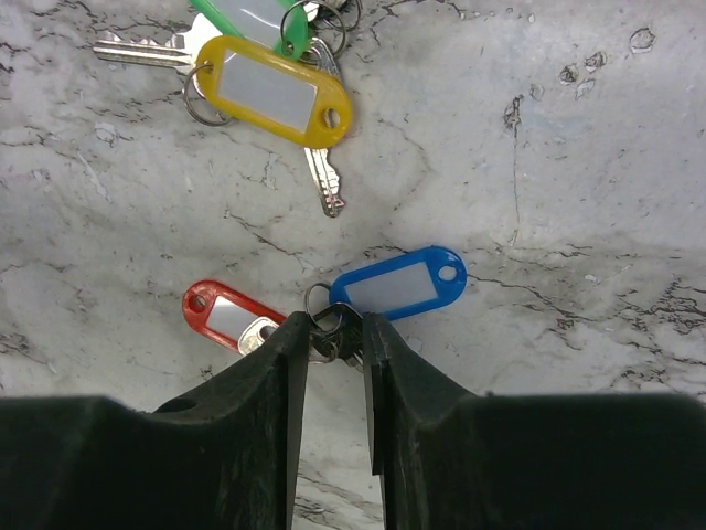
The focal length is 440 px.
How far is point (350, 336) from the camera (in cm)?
15.8
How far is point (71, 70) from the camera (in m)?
0.14
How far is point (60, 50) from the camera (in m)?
0.14
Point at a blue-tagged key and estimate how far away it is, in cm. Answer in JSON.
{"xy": [417, 282], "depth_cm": 14.7}
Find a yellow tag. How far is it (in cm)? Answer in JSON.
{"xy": [292, 99], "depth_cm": 12.6}
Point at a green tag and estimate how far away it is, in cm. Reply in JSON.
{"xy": [254, 21], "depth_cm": 12.1}
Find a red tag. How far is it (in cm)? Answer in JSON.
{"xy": [218, 311], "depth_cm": 16.4}
